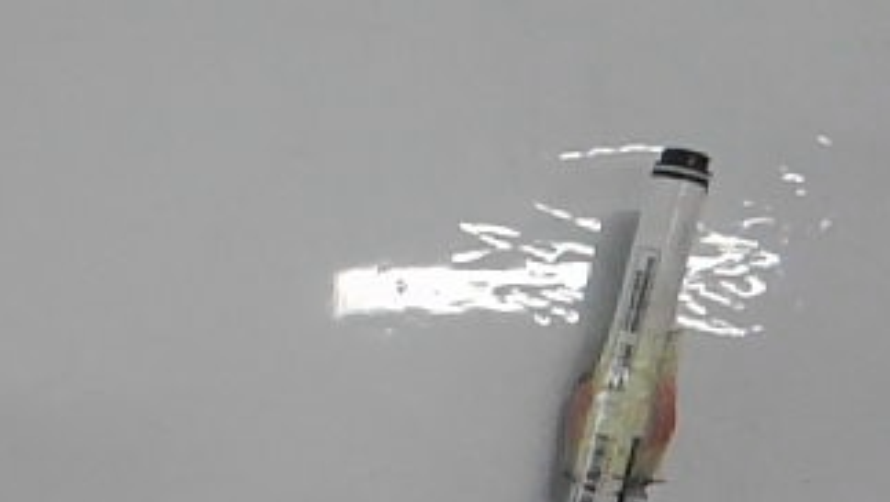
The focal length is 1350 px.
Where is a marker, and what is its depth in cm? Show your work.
Pixel: (624, 406)
Opposite edges: (584, 378), (673, 409)
Size in pixels = √((673 − 584)² + (409 − 378)²) = 94 px
True size ≈ 2.5 cm
Distance from the camera = focal length × true size ÷ size in pixels = 1350 × 2.5 ÷ 94 = 35.9 cm
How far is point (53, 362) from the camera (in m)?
0.39
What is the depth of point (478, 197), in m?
0.39
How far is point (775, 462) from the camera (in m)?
0.39
